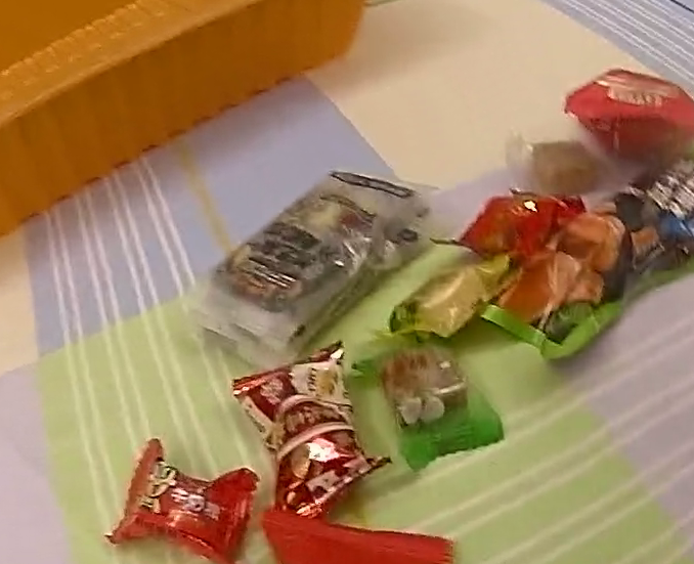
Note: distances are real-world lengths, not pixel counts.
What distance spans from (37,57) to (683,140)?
36.3 cm

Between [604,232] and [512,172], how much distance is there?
79 mm

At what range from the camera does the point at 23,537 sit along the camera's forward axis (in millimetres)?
201

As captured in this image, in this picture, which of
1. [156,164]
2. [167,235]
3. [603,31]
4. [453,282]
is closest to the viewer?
[453,282]

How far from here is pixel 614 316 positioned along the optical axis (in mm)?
233

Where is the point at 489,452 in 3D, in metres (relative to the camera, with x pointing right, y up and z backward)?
(0.039, -0.046, -0.204)

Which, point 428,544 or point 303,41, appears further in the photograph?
point 303,41

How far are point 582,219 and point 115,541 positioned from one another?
0.549ft

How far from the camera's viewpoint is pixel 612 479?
0.192 metres

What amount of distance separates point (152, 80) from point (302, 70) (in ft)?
0.288

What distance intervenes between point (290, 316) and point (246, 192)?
96 mm

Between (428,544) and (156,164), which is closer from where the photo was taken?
(428,544)

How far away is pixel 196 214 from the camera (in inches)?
11.79

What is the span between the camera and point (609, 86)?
261mm

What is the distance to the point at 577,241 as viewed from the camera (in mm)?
225

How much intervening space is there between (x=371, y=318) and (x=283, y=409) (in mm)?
52

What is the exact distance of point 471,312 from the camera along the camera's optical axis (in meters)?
0.223

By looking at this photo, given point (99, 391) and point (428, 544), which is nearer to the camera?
point (428, 544)

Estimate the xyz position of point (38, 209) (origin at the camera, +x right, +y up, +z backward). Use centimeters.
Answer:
(-13.3, 3.5, -31.3)

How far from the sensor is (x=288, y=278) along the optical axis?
232 mm

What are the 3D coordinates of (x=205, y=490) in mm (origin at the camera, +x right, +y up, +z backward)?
(-36, -53, -187)

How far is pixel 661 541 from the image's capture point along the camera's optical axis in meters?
0.177

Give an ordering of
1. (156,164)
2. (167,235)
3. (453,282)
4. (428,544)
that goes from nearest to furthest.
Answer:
1. (428,544)
2. (453,282)
3. (167,235)
4. (156,164)
